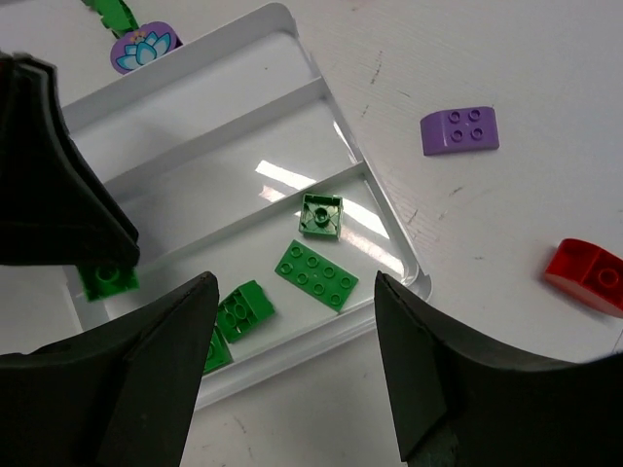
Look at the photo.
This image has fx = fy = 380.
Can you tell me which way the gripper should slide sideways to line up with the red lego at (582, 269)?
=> Right
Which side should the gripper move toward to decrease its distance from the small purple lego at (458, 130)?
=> Right
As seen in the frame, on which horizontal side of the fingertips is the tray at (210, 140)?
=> Left
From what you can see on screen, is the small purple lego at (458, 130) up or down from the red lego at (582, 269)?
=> Up
